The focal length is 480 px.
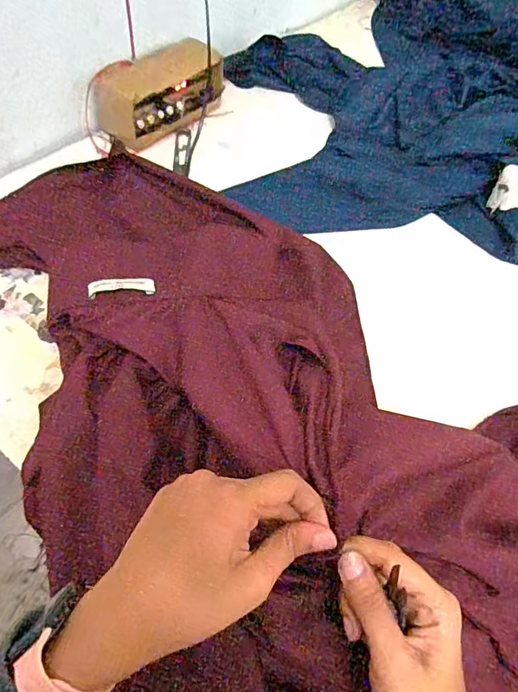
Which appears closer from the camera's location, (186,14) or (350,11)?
(186,14)

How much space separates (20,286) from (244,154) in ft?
1.14

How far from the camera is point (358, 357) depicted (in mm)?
493

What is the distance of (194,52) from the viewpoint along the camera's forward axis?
2.258 feet

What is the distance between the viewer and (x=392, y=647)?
0.27 m

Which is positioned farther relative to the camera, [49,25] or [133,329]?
[49,25]

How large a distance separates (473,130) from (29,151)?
61.6 cm

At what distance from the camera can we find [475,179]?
65.1 centimetres

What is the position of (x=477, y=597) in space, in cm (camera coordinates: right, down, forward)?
(17.1, 19.6, 37.3)

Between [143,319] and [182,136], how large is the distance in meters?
0.36

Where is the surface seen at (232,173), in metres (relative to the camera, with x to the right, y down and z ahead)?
(-0.036, -0.234, 0.648)

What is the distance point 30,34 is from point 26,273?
277 mm

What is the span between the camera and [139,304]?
1.495 ft

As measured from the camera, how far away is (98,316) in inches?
17.63

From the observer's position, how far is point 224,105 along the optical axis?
0.72m

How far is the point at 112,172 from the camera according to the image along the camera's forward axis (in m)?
0.60

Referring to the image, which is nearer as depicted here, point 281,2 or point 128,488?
point 128,488

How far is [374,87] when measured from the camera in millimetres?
767

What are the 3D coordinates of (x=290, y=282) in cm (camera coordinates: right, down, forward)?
(3.6, -7.2, 54.1)

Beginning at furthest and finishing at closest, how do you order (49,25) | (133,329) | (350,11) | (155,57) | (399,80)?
(350,11) > (399,80) > (155,57) > (49,25) > (133,329)

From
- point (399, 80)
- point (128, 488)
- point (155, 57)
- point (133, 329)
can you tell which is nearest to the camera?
point (128, 488)

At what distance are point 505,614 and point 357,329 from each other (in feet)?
0.94

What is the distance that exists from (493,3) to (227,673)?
1121 mm
